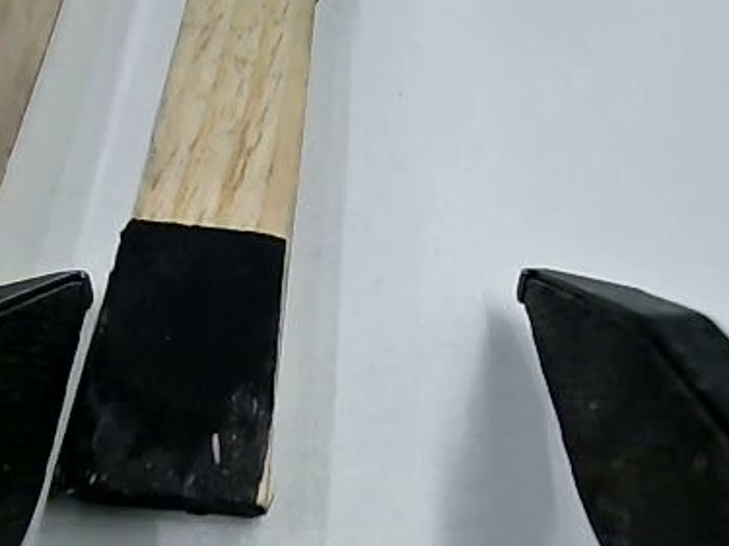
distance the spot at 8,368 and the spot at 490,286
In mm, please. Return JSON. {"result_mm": 84}
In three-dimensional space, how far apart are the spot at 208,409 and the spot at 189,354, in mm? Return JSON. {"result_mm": 9}
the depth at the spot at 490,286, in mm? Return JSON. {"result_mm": 118}
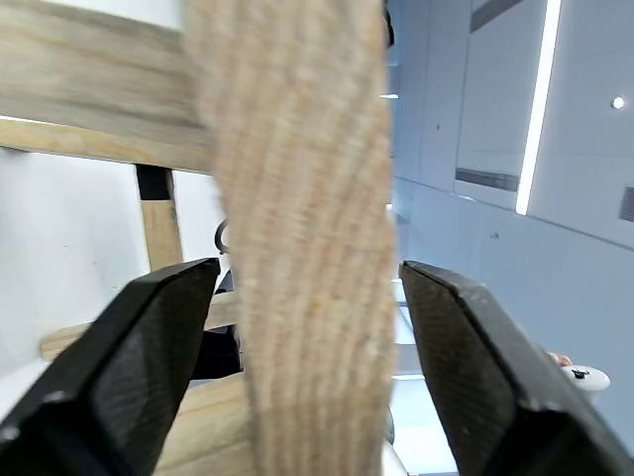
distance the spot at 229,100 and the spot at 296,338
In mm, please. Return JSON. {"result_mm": 56}
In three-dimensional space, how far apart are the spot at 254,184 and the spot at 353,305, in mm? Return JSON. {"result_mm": 37}
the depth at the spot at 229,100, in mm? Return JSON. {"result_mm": 67}
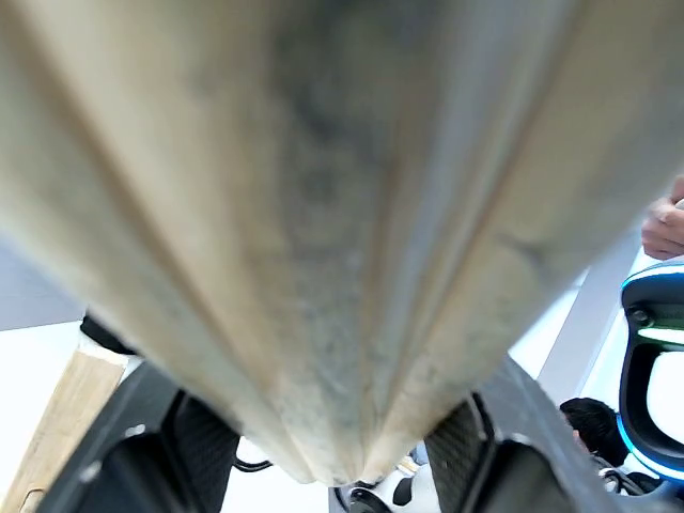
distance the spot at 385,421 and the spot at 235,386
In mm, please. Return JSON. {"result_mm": 33}
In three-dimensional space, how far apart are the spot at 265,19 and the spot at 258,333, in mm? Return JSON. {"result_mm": 46}
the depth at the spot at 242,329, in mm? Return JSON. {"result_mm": 57}
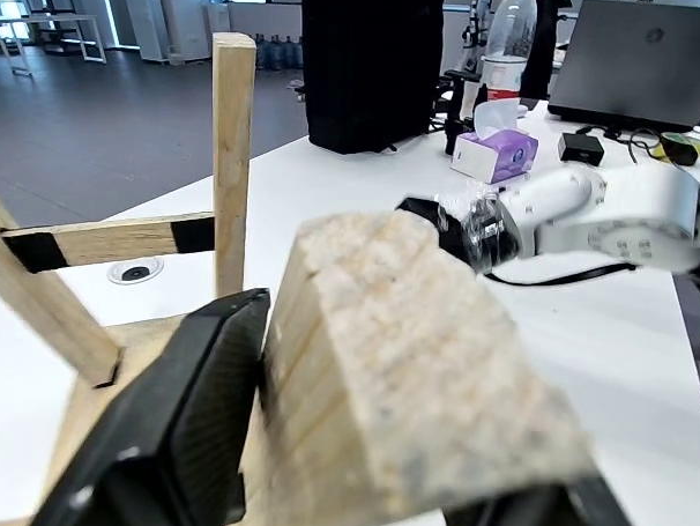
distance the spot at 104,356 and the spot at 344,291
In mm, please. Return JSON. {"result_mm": 290}
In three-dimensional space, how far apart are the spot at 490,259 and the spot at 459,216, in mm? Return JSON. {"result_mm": 44}
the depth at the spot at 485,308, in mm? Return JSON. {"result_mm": 63}
